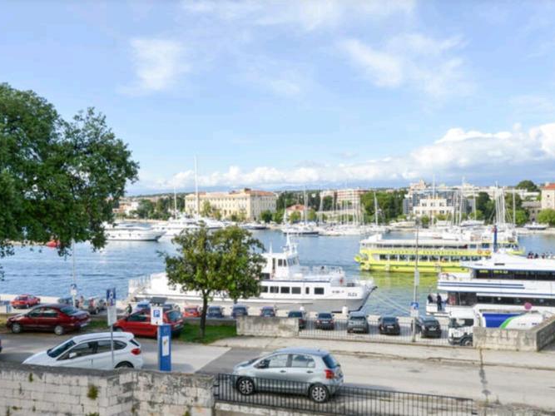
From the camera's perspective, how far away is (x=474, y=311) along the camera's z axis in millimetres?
35660

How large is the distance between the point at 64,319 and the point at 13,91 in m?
10.2

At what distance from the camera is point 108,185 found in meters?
25.5

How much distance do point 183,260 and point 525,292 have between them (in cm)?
2503

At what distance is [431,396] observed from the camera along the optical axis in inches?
506

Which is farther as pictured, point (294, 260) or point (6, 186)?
point (294, 260)

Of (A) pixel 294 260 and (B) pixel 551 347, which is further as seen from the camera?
(A) pixel 294 260

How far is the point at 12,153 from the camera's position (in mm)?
23182

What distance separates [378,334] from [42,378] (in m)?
16.1

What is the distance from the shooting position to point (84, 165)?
2470cm

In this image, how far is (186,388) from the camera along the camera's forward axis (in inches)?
543

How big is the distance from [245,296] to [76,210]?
26.4 ft

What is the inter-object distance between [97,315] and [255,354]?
41.8 ft

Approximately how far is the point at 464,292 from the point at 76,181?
2605cm

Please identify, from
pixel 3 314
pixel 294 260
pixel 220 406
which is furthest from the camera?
pixel 294 260

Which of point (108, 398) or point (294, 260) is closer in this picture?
point (108, 398)

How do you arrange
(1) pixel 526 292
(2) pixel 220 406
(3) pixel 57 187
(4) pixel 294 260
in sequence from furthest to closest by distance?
1. (4) pixel 294 260
2. (1) pixel 526 292
3. (3) pixel 57 187
4. (2) pixel 220 406

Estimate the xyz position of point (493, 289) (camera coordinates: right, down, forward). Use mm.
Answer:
(14436, 5414, 38521)

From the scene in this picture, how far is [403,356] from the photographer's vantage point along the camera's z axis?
62.1 feet

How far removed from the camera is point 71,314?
920 inches

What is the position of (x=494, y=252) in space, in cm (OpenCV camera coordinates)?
(1966, 403, 5225)

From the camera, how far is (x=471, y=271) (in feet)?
133

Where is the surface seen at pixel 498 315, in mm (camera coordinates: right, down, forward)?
(11128, 5418, 29026)
